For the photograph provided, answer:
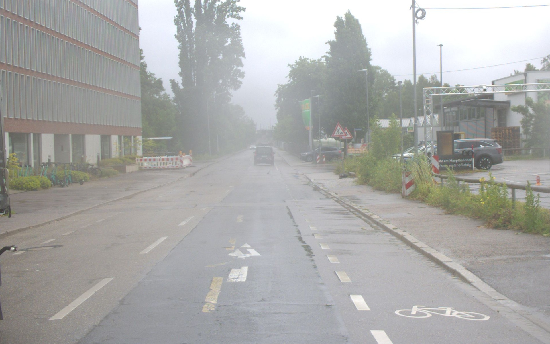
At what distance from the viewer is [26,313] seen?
8925 millimetres

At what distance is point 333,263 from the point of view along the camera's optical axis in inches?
507

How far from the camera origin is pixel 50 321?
8.50 meters

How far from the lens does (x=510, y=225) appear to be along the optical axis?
1787cm

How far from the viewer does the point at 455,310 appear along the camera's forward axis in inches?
374

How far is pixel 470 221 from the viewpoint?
64.0ft

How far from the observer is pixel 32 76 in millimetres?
65847

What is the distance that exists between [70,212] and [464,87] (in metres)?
15.3

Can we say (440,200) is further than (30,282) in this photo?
Yes

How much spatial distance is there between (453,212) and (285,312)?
44.7 ft

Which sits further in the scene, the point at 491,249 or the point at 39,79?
the point at 39,79

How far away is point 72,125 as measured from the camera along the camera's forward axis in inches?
3005

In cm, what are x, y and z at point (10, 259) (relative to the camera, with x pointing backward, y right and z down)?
(-861, -230, 79)

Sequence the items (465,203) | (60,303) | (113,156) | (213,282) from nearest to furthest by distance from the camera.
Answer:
(60,303) → (213,282) → (465,203) → (113,156)

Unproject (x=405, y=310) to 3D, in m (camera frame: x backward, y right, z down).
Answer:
(-9.12, 1.23, 1.31)

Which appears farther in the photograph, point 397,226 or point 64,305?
point 397,226

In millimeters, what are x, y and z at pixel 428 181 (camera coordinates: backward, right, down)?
(-30074, 4758, 404)

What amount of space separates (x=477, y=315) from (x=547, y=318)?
0.64 m

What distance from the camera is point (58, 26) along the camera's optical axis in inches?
2861

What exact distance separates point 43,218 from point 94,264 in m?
11.8

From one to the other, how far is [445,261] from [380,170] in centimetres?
2678

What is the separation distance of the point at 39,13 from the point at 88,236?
172 feet

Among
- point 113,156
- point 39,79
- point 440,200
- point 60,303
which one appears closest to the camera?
point 60,303
